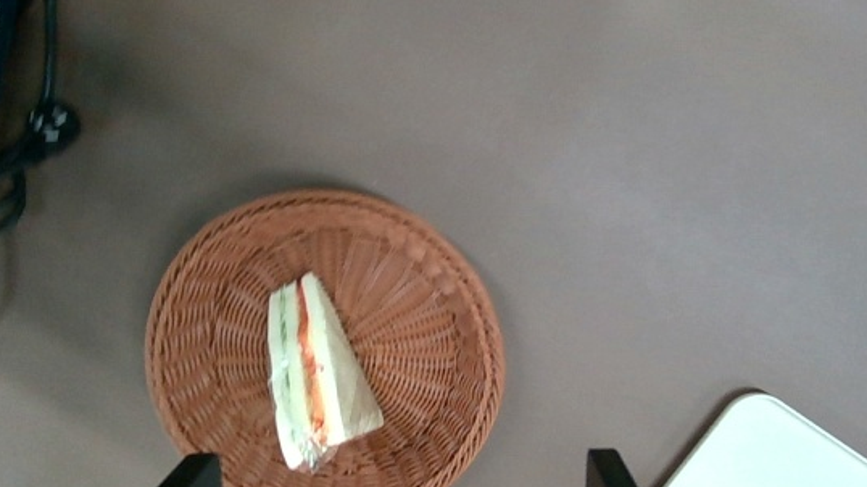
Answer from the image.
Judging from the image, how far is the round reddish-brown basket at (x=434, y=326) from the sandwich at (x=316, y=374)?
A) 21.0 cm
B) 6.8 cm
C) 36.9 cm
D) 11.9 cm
D
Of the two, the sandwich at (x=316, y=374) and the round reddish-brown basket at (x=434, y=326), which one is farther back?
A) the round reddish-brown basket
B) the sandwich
A
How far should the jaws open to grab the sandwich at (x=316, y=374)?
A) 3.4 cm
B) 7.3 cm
B
